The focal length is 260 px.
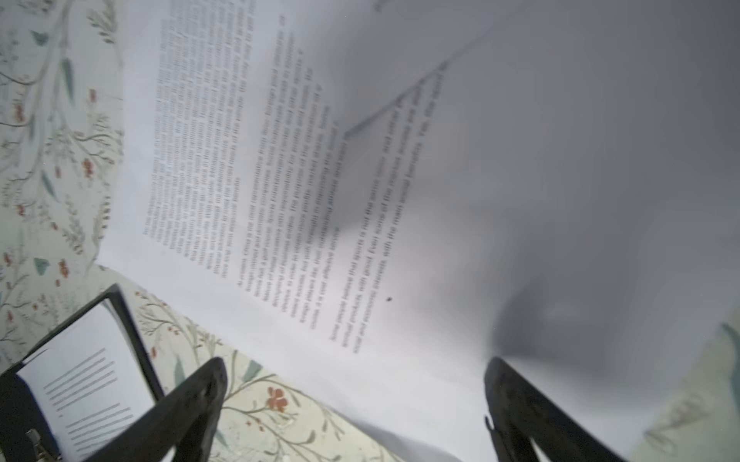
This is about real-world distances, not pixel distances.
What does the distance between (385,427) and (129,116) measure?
0.234 meters

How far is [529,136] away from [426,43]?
0.163ft

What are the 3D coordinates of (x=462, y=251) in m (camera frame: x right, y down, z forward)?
(0.042, 0.010, 0.103)

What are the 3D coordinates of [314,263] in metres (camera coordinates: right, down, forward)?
(-0.022, 0.018, 0.132)

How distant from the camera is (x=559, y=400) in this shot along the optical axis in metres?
0.098

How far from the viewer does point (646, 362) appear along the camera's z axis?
86 mm

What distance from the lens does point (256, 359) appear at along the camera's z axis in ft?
0.517

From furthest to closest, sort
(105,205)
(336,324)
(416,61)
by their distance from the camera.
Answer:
(105,205) → (336,324) → (416,61)

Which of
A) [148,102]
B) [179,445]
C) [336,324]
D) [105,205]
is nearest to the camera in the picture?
[179,445]

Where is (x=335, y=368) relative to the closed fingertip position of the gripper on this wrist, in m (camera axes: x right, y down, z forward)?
(-0.010, 0.020, 0.041)

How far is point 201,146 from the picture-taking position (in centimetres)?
15.0

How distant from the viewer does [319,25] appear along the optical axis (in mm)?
113

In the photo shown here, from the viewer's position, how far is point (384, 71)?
10.5 centimetres

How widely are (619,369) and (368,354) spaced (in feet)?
0.309

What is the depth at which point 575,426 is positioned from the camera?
0.213 ft

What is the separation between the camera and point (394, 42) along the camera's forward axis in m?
0.102

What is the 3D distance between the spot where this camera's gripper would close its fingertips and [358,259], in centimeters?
4.5

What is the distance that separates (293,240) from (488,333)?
9.7 cm

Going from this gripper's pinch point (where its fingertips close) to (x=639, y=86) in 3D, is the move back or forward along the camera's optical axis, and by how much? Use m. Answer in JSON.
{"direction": "back", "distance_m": 0.017}

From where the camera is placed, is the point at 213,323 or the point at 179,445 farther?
the point at 213,323

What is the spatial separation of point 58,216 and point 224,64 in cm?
22.6

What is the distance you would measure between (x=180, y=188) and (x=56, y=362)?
0.264 metres

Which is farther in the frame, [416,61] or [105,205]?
[105,205]

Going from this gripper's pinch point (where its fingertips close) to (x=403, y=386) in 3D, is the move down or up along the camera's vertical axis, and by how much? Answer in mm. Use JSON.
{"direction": "down", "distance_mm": 21}

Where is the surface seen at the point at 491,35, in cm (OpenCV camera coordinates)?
(4.6, -6.2, 9.0)

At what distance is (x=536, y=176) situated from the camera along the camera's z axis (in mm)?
91

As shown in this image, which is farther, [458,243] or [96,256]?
[96,256]
